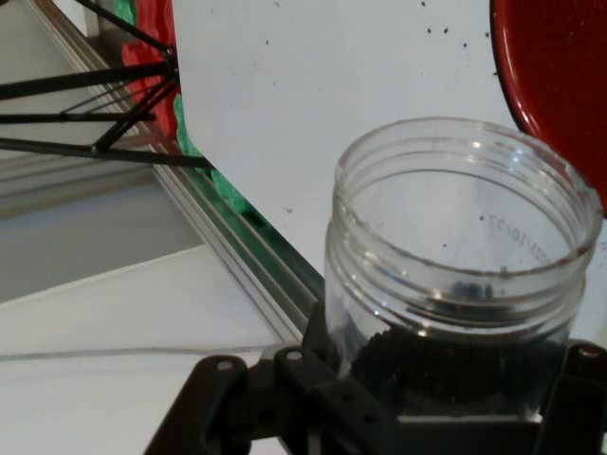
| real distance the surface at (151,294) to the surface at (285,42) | 48.2 centimetres |
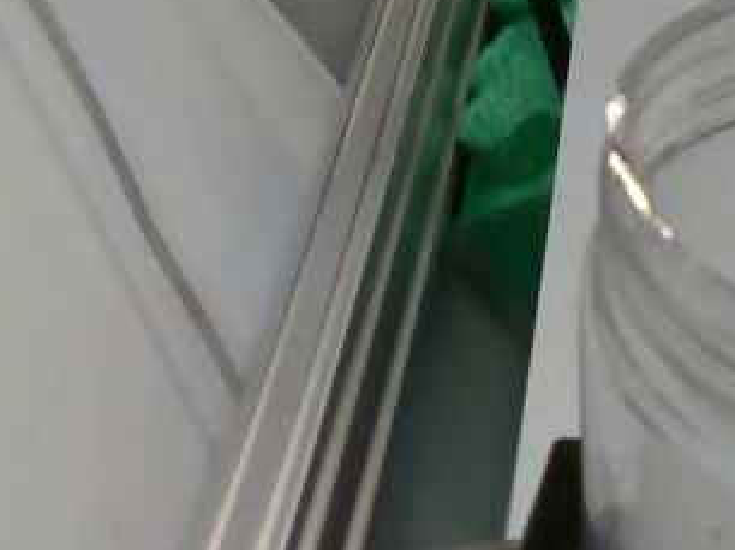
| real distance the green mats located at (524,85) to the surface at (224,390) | 27.3 centimetres |
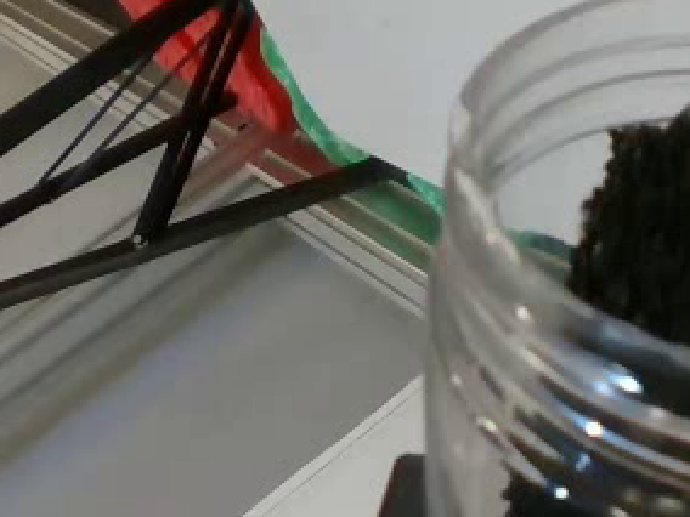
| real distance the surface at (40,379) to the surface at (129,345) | 7.2 centimetres |
